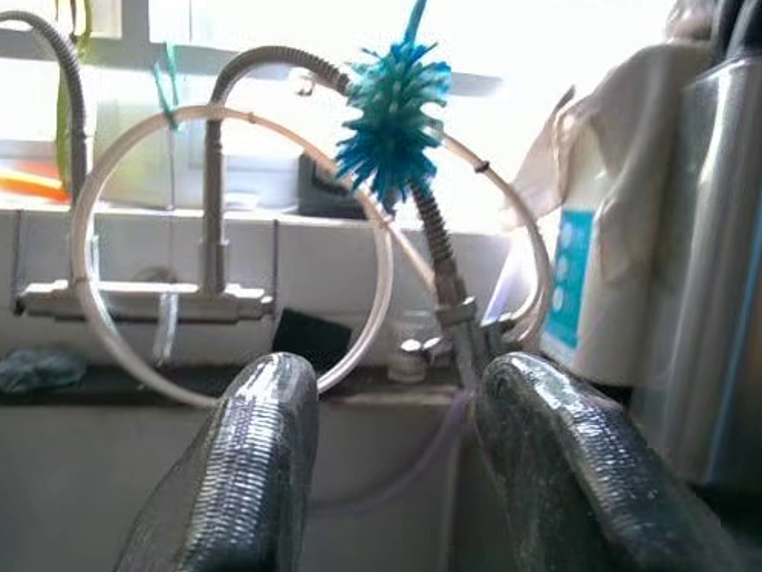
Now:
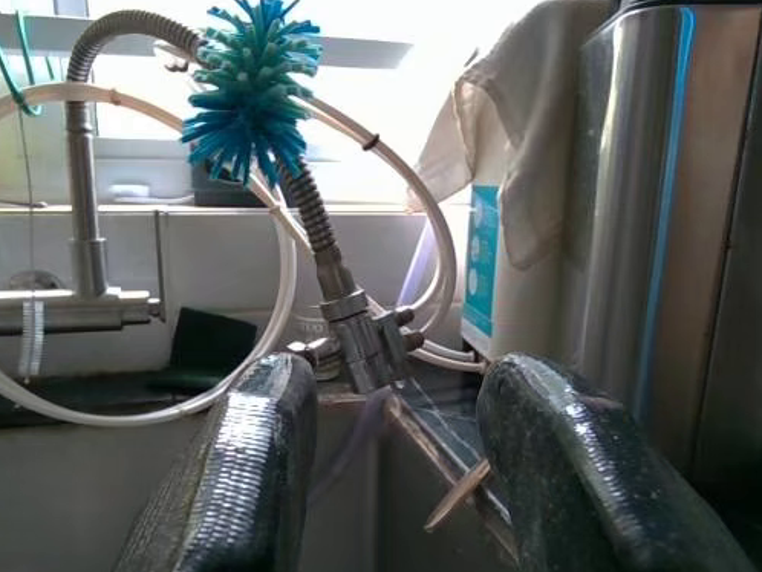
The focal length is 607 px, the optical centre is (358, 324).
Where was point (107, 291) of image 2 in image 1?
[226, 289]
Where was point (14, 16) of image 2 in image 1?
[162, 45]
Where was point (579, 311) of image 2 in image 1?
[669, 329]
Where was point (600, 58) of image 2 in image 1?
[704, 102]
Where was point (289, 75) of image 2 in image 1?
[427, 107]
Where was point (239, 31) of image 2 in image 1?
[389, 68]
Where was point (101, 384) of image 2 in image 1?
[212, 373]
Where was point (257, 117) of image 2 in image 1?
[399, 142]
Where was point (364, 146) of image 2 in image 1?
[477, 169]
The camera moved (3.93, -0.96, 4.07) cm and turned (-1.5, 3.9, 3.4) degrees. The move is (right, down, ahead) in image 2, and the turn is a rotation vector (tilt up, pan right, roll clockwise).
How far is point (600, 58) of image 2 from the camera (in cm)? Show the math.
Same point in image 1: (704, 102)
Lens distortion: small
With the camera's turn undone = (704, 102) rotated by (1.5, -3.9, -3.4) degrees = (641, 73)
Parallax in x = 641 − 600 = 41 px
Pixels from centre = 641 − 358 = 283 px
Depth = (focal length × move right − pixels from centre × move ahead) ÷ parallax = (607 × 3.93 − 283 × 4.07) ÷ 41 = (2385.51 − 1151.81) ÷ 41 = 1233.7 ÷ 41 = 30.1 cm
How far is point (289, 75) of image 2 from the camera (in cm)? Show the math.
Same point in image 1: (427, 107)
Lens distortion: small
With the camera's turn undone = (427, 107) rotated by (1.5, -3.9, -3.4) degrees = (372, 87)
Parallax in x = 372 − 289 = 83 px
Pixels from centre = 372 − 358 = 14 px
Depth = (focal length × move right − pixels from centre × move ahead) ÷ parallax = (607 × 3.93 − 14 × 4.07) ÷ 83 = (2385.51 − 56.98) ÷ 83 = 2328.53 ÷ 83 = 28.1 cm
